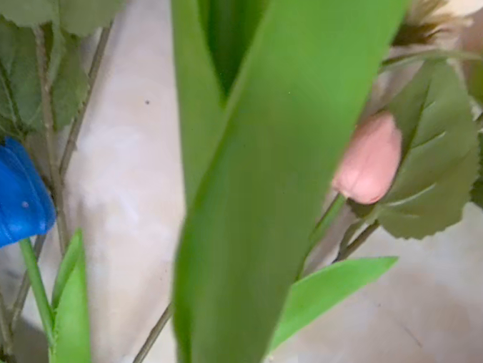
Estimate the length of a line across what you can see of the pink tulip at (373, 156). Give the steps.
Actual size ≈ 4.5 cm
Edges: (354, 201), (391, 114)
Apparent size = √((391 - 354)² + (201 - 114)²) = 95 px
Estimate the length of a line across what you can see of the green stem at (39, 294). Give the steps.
Actual size ≈ 4.2 cm
Edges: (24, 240), (52, 338)
Apparent size = √((52 - 24)² + (338 - 240)²) = 102 px
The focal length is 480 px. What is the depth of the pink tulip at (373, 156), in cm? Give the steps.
Depth = focal length × actual size / apparent size = 480 × 4.5 / 95 = 22.7 cm
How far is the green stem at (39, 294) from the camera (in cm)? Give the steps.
Depth = focal length × actual size / apparent size = 480 × 4.2 / 102 = 19.8 cm
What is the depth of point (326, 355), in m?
0.258
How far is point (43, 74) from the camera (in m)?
0.216
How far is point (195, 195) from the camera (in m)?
0.072
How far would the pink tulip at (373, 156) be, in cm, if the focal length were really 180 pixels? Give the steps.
Depth = focal length × actual size / apparent size = 180 × 4.5 / 95 = 8.5 cm
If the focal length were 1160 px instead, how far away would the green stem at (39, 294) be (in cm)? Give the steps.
Depth = focal length × actual size / apparent size = 1160 × 4.2 / 102 = 47.8 cm
